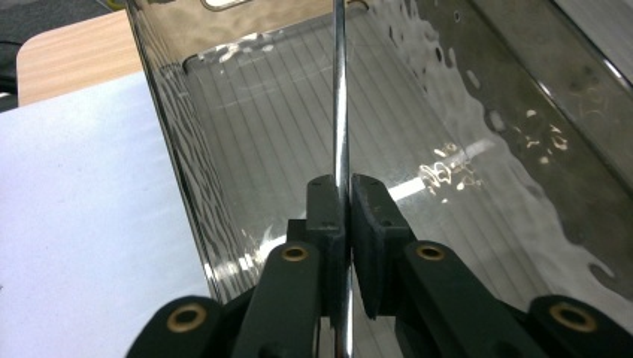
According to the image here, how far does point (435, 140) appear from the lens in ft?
0.688

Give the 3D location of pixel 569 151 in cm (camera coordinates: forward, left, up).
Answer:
(13.3, -10.5, 1.2)

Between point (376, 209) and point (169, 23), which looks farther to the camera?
point (169, 23)

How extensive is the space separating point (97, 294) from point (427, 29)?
9.65 inches

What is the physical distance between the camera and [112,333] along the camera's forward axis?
0.571 ft

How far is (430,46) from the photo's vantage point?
19.6 centimetres

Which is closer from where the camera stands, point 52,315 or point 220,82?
point 52,315

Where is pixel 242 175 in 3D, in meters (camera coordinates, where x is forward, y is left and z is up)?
(0.205, 0.047, 0.003)

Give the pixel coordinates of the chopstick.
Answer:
(339, 90)

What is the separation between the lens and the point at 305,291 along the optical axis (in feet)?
0.195

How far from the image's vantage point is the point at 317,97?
0.224 m

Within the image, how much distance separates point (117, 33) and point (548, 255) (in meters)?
0.352

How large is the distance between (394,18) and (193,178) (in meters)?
0.174

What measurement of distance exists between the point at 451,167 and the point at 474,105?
1.65 inches

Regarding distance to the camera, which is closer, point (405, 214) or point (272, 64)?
point (405, 214)

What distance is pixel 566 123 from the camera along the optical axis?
12.9 centimetres

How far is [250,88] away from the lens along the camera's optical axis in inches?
9.01

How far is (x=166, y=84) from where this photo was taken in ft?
0.538
